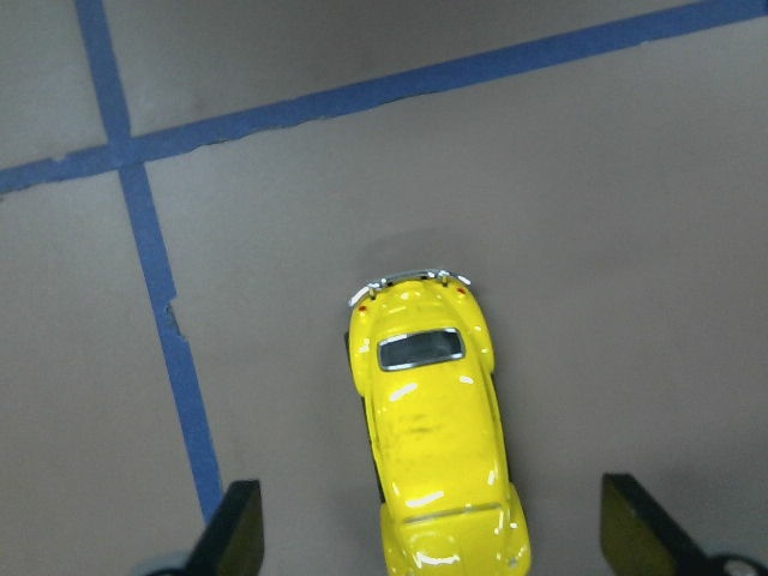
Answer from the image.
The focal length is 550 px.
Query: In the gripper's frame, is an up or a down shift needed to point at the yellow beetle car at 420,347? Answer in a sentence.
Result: It's up.
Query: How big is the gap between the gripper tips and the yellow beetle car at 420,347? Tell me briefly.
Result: Approximately 4cm.
